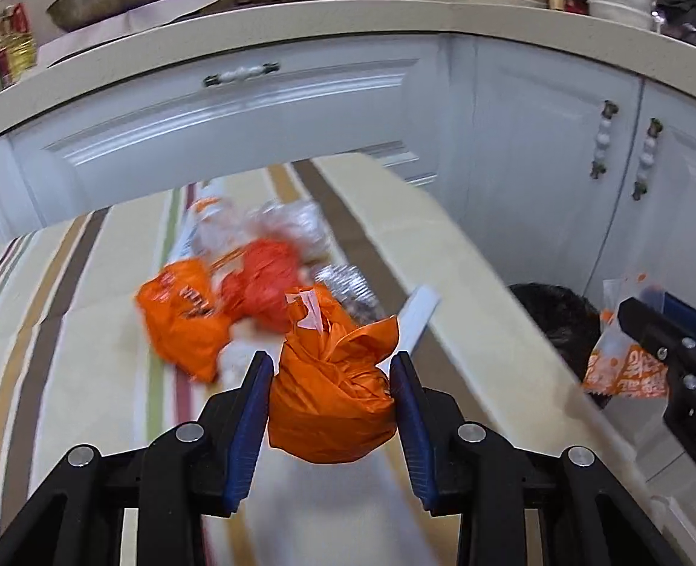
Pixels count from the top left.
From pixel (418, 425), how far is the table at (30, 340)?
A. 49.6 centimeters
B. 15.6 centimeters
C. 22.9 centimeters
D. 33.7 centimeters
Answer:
D
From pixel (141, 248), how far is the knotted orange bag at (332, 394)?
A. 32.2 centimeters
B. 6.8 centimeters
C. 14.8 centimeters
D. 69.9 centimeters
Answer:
A
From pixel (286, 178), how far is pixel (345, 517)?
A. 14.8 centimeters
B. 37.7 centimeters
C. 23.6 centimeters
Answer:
B
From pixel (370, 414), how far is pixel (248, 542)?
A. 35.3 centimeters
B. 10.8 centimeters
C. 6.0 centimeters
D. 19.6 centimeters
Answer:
B
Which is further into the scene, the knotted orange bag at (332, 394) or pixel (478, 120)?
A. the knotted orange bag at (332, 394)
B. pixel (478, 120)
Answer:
B
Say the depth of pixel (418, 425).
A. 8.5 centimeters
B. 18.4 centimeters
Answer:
A
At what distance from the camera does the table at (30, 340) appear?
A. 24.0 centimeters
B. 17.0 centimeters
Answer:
A
